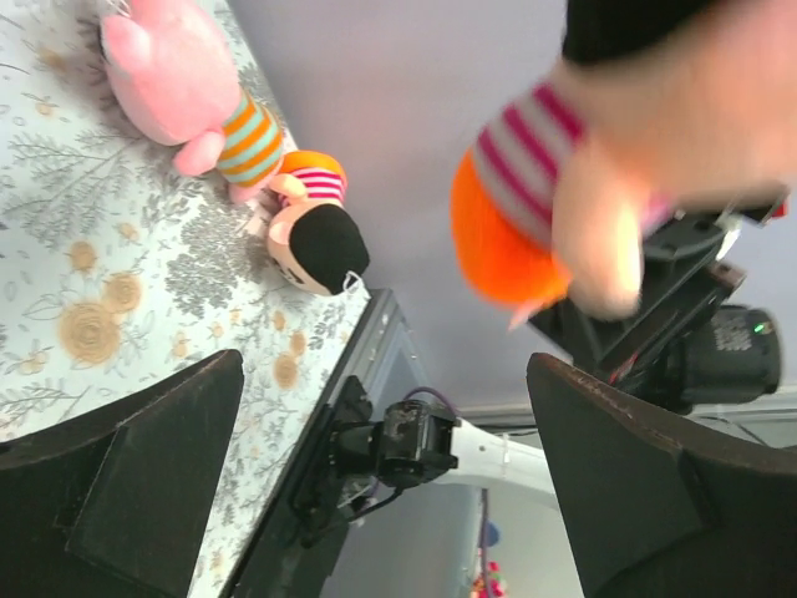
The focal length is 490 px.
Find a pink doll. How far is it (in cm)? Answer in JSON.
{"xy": [172, 75], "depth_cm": 35.9}
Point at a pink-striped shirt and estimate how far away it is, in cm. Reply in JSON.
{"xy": [325, 183], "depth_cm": 54.2}
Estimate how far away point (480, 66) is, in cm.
56.1
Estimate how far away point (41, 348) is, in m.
0.315
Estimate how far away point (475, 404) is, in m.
0.914
